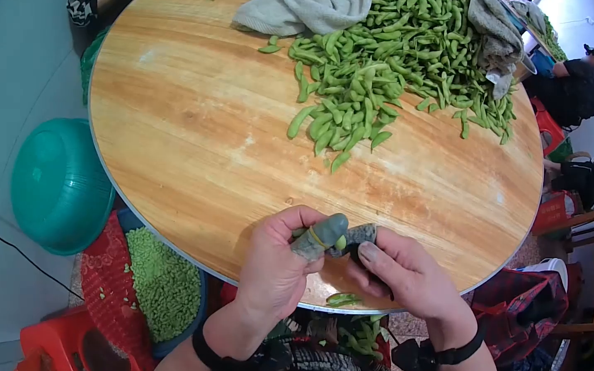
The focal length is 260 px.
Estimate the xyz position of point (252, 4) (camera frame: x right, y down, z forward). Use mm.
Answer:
(-85, -320, 360)

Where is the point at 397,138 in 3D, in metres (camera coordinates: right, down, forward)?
(0.148, -0.072, 0.354)

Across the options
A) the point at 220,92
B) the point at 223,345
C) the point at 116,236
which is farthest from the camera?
the point at 116,236

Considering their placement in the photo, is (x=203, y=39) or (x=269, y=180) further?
(x=203, y=39)

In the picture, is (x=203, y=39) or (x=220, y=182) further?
(x=203, y=39)

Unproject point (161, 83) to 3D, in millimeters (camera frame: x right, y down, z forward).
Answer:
(-211, -160, 331)

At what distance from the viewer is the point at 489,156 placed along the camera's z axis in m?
0.383

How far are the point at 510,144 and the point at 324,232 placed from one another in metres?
0.511

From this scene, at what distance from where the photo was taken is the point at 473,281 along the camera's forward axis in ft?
1.000

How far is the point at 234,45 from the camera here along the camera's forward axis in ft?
1.230

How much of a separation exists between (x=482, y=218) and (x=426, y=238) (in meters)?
0.135

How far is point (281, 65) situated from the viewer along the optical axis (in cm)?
37.5

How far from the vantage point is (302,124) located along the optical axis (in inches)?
13.38

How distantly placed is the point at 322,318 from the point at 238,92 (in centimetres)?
46.5

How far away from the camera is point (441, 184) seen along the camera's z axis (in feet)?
1.127

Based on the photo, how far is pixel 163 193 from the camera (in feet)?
0.930

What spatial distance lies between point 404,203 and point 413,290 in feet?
0.536

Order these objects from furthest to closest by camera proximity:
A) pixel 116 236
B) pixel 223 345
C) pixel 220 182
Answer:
pixel 116 236 > pixel 220 182 > pixel 223 345

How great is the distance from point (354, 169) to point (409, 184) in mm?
84

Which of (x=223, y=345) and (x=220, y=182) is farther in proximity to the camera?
(x=220, y=182)

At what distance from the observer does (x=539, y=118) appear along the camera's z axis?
1067 mm

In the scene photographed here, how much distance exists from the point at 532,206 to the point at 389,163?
1.249 ft

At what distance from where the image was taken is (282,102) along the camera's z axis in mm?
348
